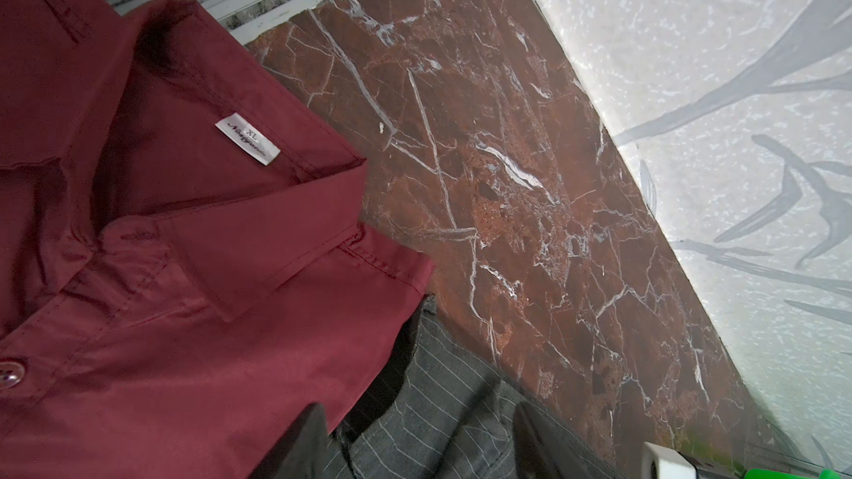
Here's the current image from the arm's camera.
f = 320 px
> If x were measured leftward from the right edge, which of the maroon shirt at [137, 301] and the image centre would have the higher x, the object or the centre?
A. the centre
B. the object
B
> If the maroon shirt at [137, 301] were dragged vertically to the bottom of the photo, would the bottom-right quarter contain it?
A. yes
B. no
B
